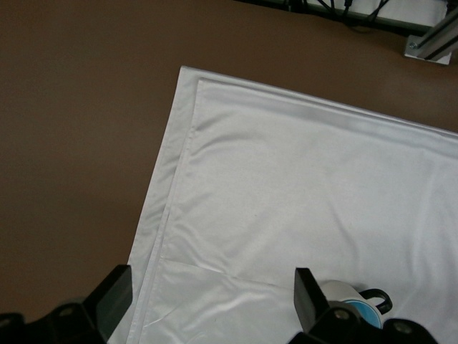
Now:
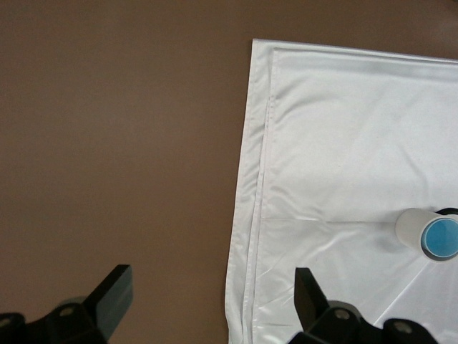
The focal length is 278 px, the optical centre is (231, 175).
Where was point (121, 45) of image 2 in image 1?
[55, 55]
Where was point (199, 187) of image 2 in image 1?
[101, 210]
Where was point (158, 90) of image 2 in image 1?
[81, 104]
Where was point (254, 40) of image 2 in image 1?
[182, 67]
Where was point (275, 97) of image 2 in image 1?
[195, 128]
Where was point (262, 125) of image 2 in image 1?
[178, 155]
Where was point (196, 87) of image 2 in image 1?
[118, 106]
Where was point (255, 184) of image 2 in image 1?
[160, 218]
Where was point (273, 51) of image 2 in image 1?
[198, 81]
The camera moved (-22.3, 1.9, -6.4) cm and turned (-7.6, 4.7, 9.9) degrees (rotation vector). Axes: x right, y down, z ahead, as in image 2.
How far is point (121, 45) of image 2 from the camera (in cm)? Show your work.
Match in image 1: (55, 55)
Lens distortion: small
Without the rotation = (55, 55) rotated by (7.6, -4.7, -9.9) degrees = (-16, 38)
Parallax in x = -16 - 121 = -137 px
Pixels from centre = -16 - 231 = -247 px
Depth = (focal length * move right - pixels from centre * move ahead) / parallax = (278 * (-22.3) - (-247) * (-6.4)) / (-137) = (-6199.4 - 1580.8) / (-137) = -7780.2 / (-137) = 56.8 cm
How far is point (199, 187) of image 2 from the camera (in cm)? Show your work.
Match in image 1: (101, 210)
Lens distortion: small
Without the rotation = (101, 210) rotated by (7.6, -4.7, -9.9) degrees = (79, 198)
Parallax in x = 79 - 199 = -120 px
Pixels from centre = 79 - 231 = -152 px
Depth = (focal length * move right - pixels from centre * move ahead) / parallax = (278 * (-22.3) - (-152) * (-6.4)) / (-120) = (-6199.4 - 972.8) / (-120) = -7172.2 / (-120) = 59.8 cm
